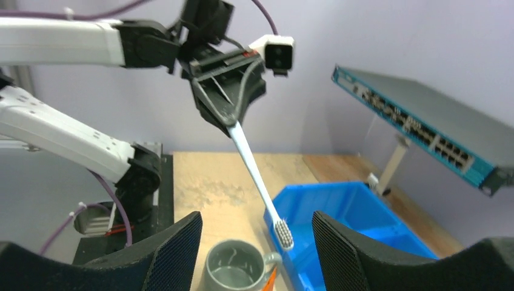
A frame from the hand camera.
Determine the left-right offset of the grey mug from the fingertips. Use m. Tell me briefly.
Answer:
From here, 0.040 meters left.
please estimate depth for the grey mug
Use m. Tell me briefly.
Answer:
About 0.464 meters.
